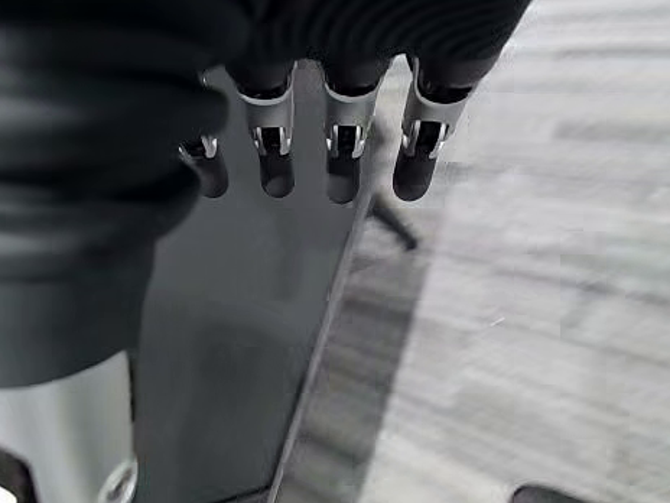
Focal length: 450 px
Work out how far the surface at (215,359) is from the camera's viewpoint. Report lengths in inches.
13 inches.
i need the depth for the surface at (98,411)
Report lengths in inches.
Its depth is about 3 inches.
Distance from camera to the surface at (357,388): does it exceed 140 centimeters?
No
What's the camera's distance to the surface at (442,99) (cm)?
The depth is 14 centimeters.
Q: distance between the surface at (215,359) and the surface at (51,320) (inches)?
My estimate is 11 inches.
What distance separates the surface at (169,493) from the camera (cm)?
I'd estimate 31 centimeters.
